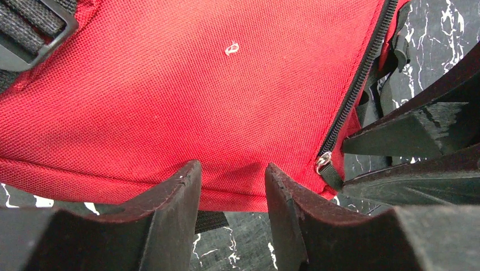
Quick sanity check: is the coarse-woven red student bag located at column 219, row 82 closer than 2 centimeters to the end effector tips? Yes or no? no
